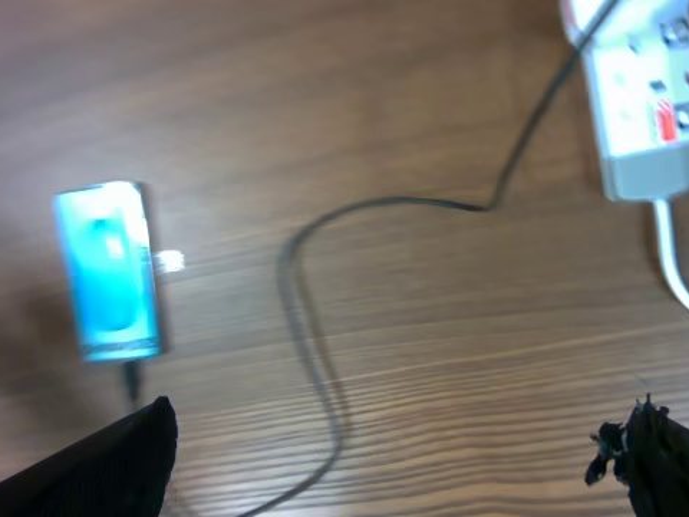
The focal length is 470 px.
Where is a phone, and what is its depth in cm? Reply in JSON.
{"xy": [104, 227], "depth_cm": 37.8}
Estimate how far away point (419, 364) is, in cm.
36.1
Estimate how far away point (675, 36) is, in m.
0.299
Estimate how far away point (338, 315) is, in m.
0.367
